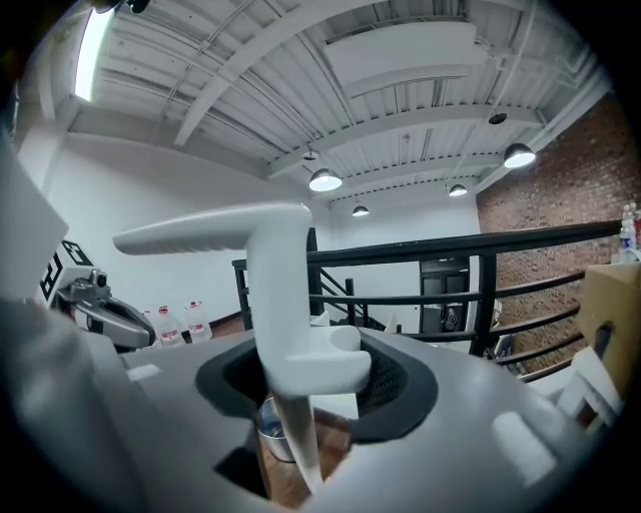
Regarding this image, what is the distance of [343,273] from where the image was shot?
6.143 metres

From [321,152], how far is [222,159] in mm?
1749

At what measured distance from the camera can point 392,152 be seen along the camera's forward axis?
2.897 meters

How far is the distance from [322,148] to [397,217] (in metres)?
3.977

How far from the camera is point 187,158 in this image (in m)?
1.640

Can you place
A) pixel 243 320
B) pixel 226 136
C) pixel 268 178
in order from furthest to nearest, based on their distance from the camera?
pixel 268 178
pixel 226 136
pixel 243 320

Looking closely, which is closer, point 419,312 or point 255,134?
point 255,134

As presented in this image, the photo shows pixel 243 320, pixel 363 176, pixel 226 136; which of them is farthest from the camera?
pixel 363 176

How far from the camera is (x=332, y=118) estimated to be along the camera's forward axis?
1.920 metres

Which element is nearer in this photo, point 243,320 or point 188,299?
point 243,320

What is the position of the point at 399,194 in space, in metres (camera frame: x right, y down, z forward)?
(3.035, -2.124, 4.974)

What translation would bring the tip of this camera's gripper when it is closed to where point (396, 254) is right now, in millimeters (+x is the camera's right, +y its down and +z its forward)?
(319, -43, 447)

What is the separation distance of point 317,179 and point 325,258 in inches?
71.31

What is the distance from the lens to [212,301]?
198.8cm

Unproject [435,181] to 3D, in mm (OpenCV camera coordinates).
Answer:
(4254, -2539, 4324)

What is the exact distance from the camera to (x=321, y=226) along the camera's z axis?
206.82 inches

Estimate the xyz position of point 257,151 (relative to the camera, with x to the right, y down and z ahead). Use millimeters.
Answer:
(-1152, -1979, 2544)

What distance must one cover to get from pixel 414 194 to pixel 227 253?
593.7cm

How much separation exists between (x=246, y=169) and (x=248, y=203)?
70.8 centimetres

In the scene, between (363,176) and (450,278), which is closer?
(363,176)

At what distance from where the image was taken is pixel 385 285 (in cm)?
542.3

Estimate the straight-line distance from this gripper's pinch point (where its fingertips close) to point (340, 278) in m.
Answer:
6.256

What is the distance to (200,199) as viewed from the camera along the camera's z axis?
6.227 feet

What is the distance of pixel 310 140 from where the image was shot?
2.438 meters

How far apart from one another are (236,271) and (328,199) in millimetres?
5480

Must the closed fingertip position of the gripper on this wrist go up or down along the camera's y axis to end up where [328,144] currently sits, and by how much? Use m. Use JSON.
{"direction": "up", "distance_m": 1.941}

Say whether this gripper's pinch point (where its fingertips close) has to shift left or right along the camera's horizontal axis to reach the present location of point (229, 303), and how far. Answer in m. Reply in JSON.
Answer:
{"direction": "left", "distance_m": 1.424}
